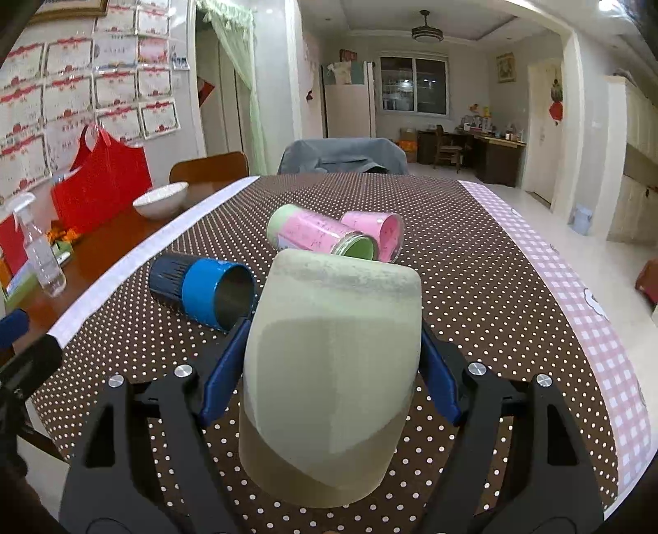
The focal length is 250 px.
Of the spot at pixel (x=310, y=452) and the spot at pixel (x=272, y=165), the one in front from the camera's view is the spot at pixel (x=310, y=452).
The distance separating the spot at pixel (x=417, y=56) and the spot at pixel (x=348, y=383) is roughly 538 cm.
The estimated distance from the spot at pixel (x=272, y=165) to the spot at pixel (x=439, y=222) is 222 cm.
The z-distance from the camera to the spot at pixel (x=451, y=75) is 353 cm.
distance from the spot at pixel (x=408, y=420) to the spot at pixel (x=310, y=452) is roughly 10 cm
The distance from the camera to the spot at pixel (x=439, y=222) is 41 cm.
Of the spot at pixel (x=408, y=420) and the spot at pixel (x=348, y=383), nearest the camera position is the spot at pixel (x=348, y=383).
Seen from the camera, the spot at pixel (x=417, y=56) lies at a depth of 350 cm.
